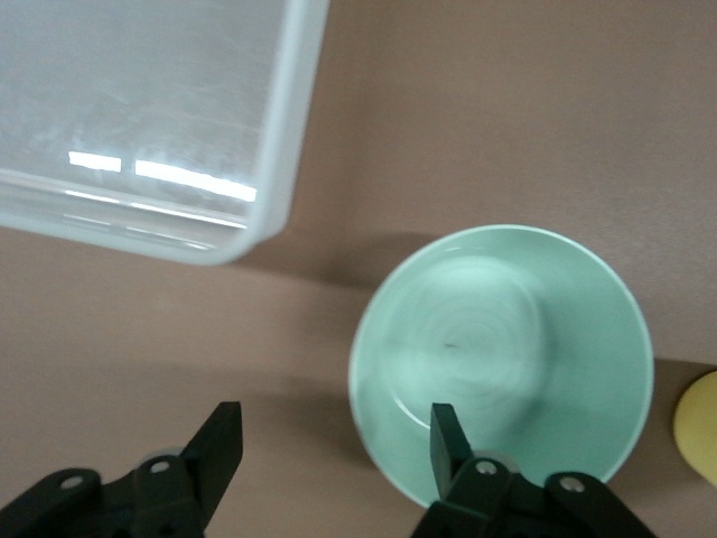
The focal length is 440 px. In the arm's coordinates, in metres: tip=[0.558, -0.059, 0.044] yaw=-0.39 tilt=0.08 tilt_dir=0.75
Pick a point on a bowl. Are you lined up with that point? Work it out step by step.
Bowl: at (503, 348)
Going straight down, the gripper lands at: (337, 401)
Error right in the image ≈ 0.081 m
Error up in the image ≈ 0.024 m
Image right, in the arm's axes = (cos(yaw), sin(yaw)) = (cos(-0.39), sin(-0.39)) = (0.925, -0.380)
Image up, in the arm's axes = (-sin(yaw), cos(yaw)) = (0.380, 0.925)
Move = error right · image right + error up · image up = 0.081 · (0.925, -0.380) + 0.024 · (0.380, 0.925) = (0.084, -0.009) m
Goal = tip + move = (0.558, -0.059) + (0.084, -0.009) = (0.642, -0.068) m
Distance to move = √(0.084² + (-0.009)²) = 0.084 m
Lined up (within 0.02 m)? 0.084 ≥ 0.02, so no
